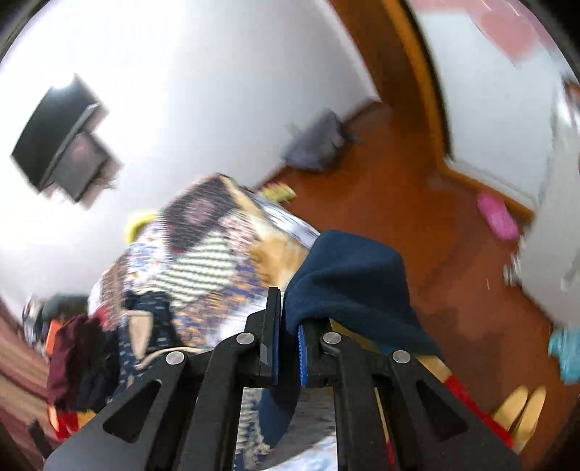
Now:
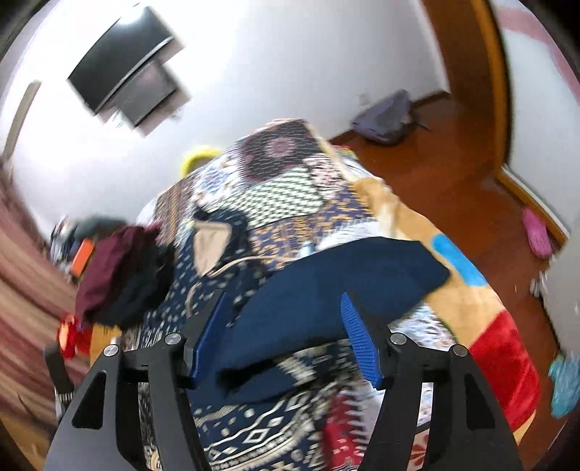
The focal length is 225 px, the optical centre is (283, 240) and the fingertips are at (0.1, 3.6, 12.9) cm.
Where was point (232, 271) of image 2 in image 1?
[152, 363]
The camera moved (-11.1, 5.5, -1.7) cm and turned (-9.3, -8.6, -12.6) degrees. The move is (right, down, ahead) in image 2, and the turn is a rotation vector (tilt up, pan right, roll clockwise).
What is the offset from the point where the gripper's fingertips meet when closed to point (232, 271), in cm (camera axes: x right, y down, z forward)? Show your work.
Match in image 1: (152, 363)
Lens distortion: too large to triangulate
Depth by eye ≈ 35.0 cm
Right of the camera ≈ -8.2 cm
Down from the camera ≈ 5.0 cm
From the fingertips = (right, down, depth) - fingertips = (-8.2, 5.0, 35.0) - (0.1, 3.6, 12.9) = (-8.3, 1.4, 22.1) cm
If I closed now, would that point be between the fingertips? no
